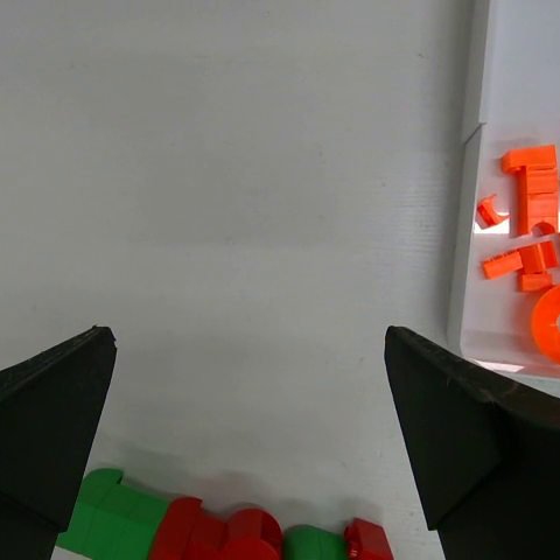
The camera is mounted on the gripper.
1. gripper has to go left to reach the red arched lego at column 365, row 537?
No
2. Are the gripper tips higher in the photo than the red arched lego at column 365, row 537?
Yes
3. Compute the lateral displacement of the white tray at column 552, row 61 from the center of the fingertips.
174 mm to the right
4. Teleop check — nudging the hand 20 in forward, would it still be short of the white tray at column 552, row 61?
No
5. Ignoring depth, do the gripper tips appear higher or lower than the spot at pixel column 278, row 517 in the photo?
Higher
